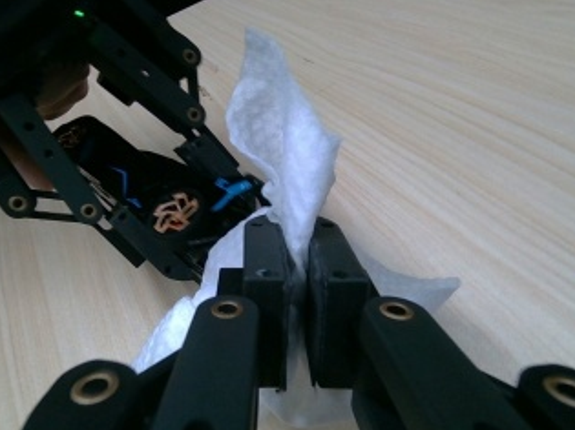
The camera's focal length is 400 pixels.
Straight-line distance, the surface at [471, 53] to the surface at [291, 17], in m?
0.175
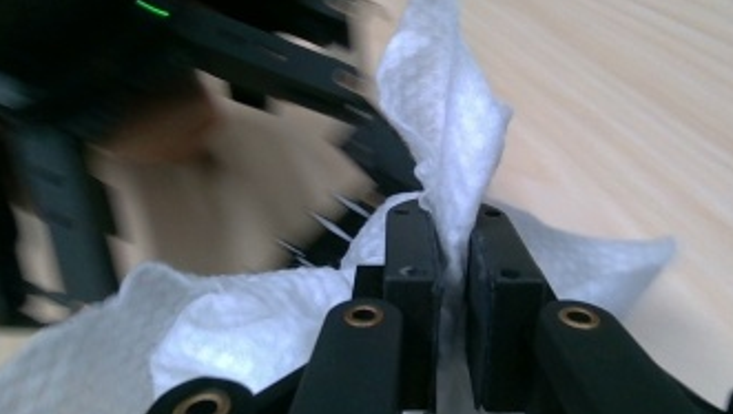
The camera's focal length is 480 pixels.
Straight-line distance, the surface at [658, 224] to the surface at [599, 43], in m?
0.102
